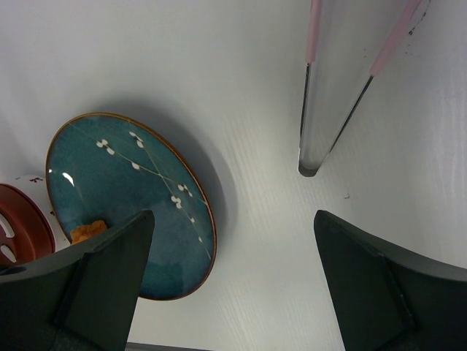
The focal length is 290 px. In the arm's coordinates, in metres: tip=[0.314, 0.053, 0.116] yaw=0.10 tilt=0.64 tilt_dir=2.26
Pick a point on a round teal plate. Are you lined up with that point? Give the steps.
Round teal plate: at (112, 170)
Where the gripper would land if lowered vertically: (281, 161)
Offset right in the picture ≈ -0.180 m
Offset up in the picture ≈ -0.026 m
Picture right, in the arm's axes = (cos(yaw), sin(yaw)) = (cos(0.10), sin(0.10)) = (0.995, 0.100)
Picture up, in the arm's axes = (-sin(yaw), cos(yaw)) = (-0.100, 0.995)
Move = offset right × picture right + offset up × picture up = -0.180 × (0.995, 0.100) + (-0.026) × (-0.100, 0.995) = (-0.176, -0.044) m
Goal = tip + move = (0.314, 0.053) + (-0.176, -0.044) = (0.138, 0.009) m
Length of the move = √((-0.176)² + (-0.044)²) = 0.181 m
Lined up (within 0.02 m)? 0.181 ≥ 0.02, so no
